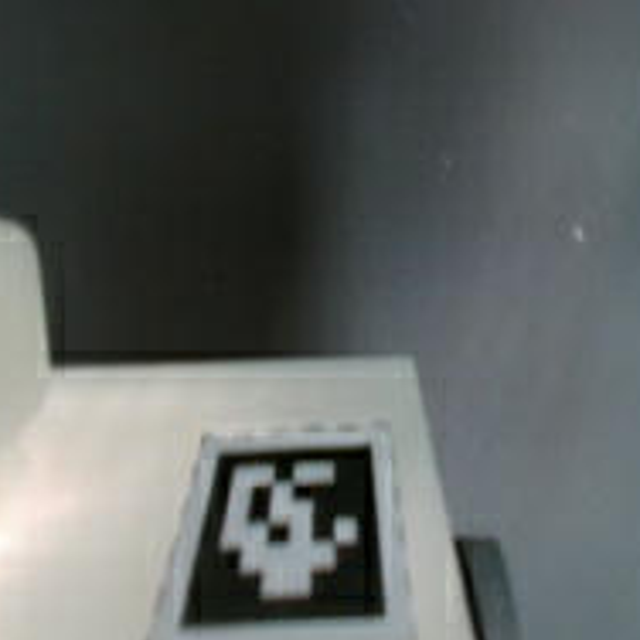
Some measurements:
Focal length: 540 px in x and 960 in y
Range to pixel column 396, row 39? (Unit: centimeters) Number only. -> 11
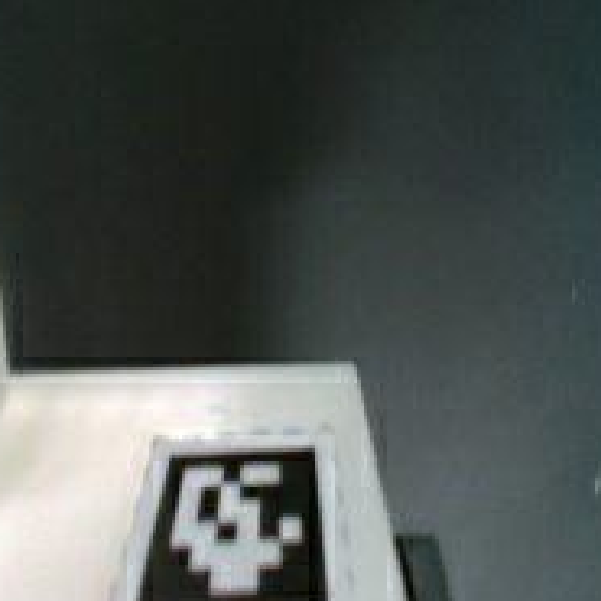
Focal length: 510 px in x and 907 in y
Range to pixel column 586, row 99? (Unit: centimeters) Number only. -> 12
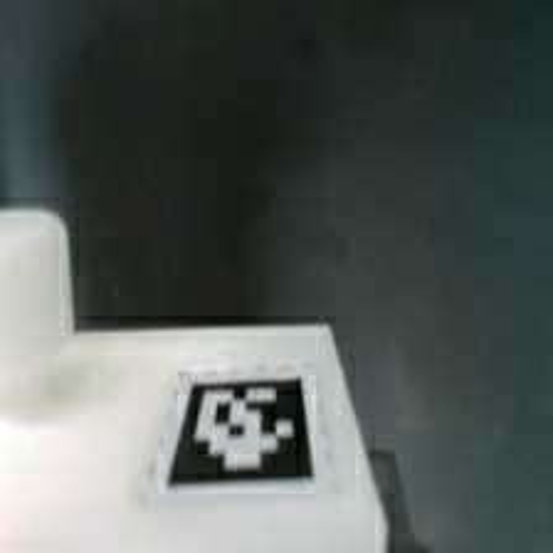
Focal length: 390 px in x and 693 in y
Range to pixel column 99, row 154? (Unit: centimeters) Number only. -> 13
